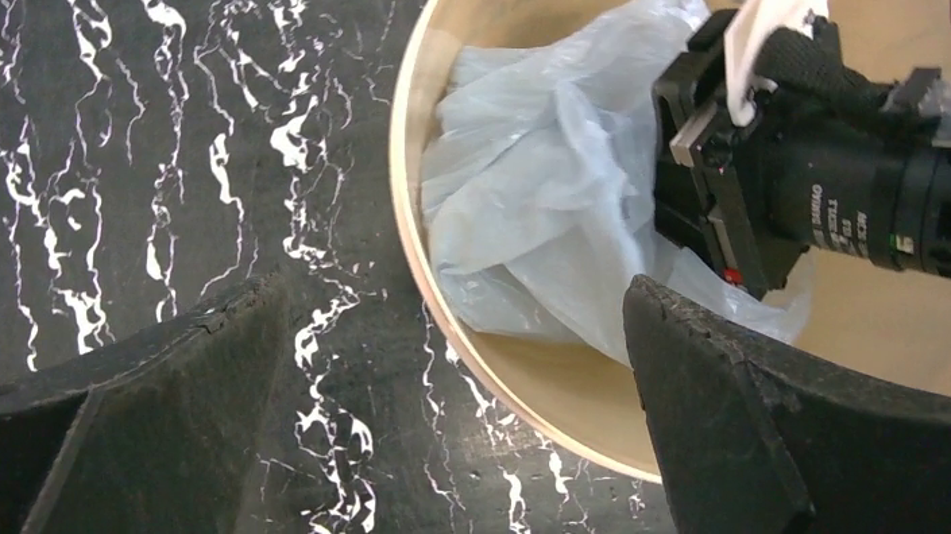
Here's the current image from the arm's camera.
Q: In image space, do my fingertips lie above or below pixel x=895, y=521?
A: above
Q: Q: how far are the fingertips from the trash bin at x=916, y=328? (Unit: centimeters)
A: 20.0
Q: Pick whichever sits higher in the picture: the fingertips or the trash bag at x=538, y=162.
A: the trash bag at x=538, y=162
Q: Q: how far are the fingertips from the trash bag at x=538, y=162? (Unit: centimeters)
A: 10.7
